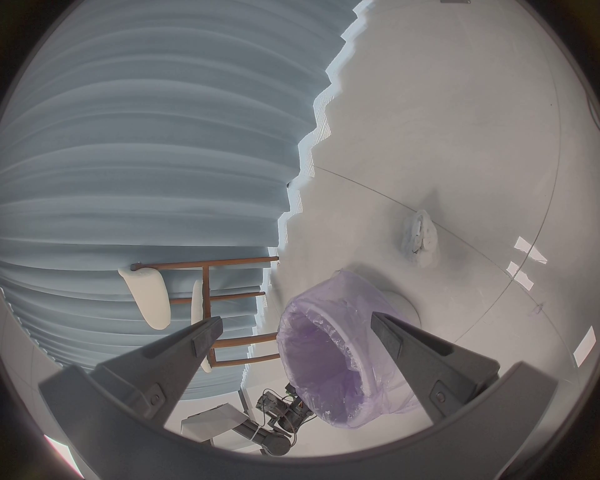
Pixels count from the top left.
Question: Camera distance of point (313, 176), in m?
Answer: roughly 0.615 m

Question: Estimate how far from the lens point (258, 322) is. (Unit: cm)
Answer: roughly 114.2 cm

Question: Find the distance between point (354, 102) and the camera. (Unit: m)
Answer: roughly 0.409 m

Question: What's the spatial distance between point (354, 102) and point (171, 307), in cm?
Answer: roughly 130.4 cm

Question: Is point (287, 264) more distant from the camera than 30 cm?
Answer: yep

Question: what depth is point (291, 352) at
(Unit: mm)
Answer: roughly 309 mm

